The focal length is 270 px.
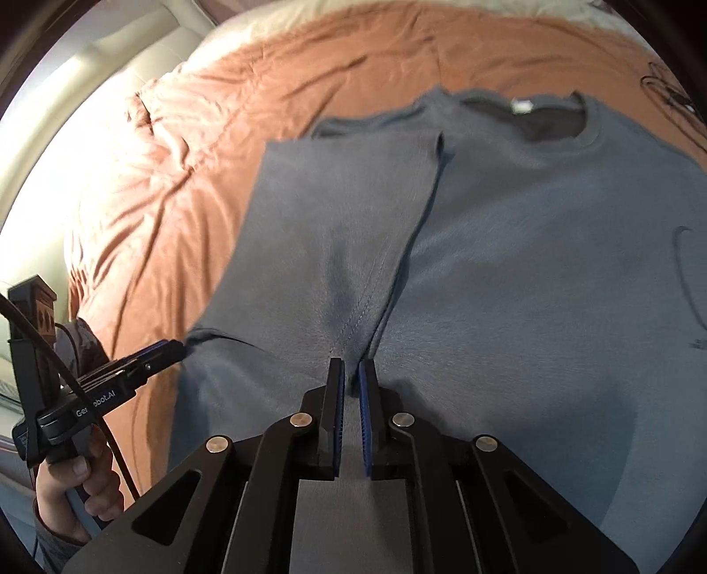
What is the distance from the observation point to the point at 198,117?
41.7cm

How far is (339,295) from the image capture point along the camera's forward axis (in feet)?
0.60

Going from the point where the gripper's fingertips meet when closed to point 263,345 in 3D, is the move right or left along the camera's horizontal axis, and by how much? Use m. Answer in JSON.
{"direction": "left", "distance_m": 0.064}

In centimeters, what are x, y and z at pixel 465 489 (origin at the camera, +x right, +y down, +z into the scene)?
(3.6, 6.0, 6.4)

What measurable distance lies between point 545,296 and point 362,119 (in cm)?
27.3

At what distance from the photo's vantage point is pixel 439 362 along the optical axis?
0.14m

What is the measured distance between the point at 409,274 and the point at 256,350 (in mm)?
124

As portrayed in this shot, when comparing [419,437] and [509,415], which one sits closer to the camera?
[419,437]

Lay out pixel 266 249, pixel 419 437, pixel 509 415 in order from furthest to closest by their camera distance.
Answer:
pixel 266 249 > pixel 509 415 > pixel 419 437

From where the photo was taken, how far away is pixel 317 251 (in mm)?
209

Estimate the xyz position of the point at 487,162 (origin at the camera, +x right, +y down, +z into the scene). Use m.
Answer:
(0.107, -0.102, 0.178)

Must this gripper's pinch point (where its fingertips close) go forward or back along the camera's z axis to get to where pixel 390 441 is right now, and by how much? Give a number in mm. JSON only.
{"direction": "back", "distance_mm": 48}

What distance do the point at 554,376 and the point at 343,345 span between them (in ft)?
0.41

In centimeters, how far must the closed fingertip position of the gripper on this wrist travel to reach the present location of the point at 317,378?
4.5

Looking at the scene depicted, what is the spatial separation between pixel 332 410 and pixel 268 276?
0.15m

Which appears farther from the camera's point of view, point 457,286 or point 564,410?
point 457,286

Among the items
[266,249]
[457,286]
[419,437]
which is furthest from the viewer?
[266,249]

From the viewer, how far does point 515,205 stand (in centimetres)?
15.2

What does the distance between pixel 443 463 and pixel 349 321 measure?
0.12m

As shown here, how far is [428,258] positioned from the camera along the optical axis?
0.551ft

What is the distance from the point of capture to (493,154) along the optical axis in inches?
7.04

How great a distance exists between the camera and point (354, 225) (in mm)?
206

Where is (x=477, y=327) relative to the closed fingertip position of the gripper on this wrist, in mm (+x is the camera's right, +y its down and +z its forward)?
(68, -18, 8)

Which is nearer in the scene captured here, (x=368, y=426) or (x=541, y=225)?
(x=368, y=426)

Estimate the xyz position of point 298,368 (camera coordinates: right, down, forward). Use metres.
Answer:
(-0.033, 0.049, 0.176)

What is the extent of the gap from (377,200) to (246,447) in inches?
7.43

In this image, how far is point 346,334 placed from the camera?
170 mm
